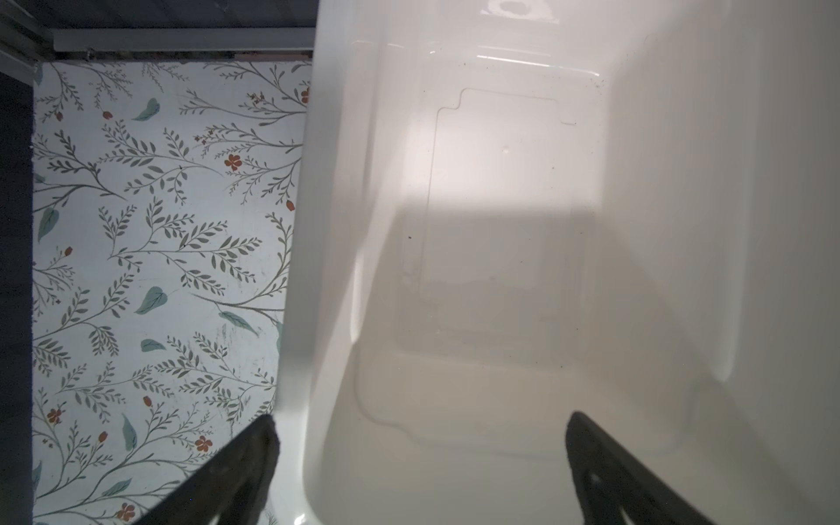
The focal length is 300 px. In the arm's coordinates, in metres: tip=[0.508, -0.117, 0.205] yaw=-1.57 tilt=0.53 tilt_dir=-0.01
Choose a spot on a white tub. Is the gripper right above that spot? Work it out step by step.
White tub: at (567, 241)
Where the gripper would land: (416, 333)
Offset right in the picture ~ 0.145 m
Offset up in the picture ~ 0.081 m
Picture right, in the arm's axes = (cos(yaw), sin(yaw)) = (cos(-1.57), sin(-1.57)) = (0.001, -1.000)
Picture up, in the arm's axes = (-sin(yaw), cos(yaw)) = (1.000, 0.001)
Move = offset right * picture right + offset up * picture up = 0.145 * (0.001, -1.000) + 0.081 * (1.000, 0.001) = (0.081, -0.145) m
Goal = tip + move = (0.508, -0.117) + (0.081, -0.145) = (0.589, -0.262) m
Distance to move = sqrt(0.081**2 + (-0.145)**2) = 0.166 m
Lined up (within 0.02 m)? 0.166 >= 0.02, so no
